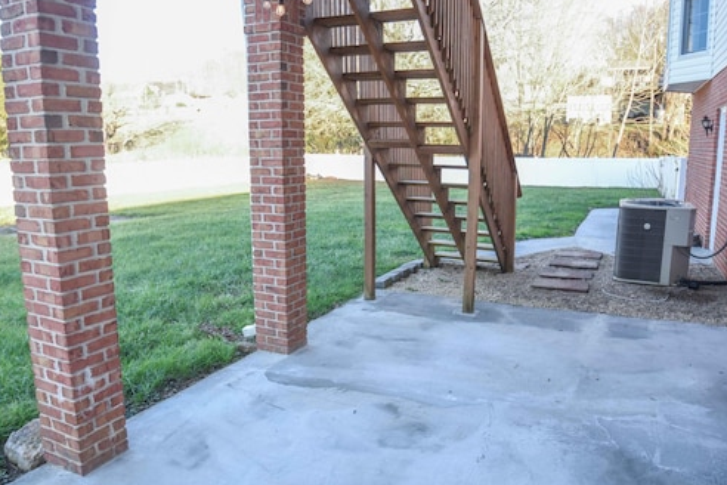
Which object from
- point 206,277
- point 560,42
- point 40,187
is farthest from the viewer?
point 560,42

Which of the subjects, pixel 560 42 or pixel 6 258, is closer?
pixel 6 258

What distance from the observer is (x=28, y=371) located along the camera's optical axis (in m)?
3.94

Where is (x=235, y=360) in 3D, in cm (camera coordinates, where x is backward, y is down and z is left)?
(-425, 85, 93)

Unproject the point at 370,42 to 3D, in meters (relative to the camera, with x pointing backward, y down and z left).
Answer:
(-4.34, -1.46, -0.05)

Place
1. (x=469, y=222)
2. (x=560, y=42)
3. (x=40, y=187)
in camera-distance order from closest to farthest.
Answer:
(x=40, y=187), (x=469, y=222), (x=560, y=42)

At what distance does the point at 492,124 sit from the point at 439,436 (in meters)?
3.71

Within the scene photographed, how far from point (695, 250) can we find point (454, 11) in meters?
5.66

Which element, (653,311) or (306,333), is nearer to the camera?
(306,333)

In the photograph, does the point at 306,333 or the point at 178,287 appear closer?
the point at 306,333

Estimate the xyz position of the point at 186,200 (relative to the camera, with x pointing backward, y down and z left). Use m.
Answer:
(-15.09, -1.08, 4.56)

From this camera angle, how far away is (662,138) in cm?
2131

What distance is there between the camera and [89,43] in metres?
2.57

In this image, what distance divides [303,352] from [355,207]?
29.4ft

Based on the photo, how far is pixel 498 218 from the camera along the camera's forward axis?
22.2ft

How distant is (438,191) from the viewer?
19.7ft

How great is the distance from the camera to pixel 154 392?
3712 mm

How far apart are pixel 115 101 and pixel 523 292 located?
2076 cm

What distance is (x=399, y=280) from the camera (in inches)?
266

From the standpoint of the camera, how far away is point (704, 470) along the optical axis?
2.87 meters

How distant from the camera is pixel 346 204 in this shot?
543 inches

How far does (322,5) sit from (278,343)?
8.37 feet

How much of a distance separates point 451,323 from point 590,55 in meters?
19.0
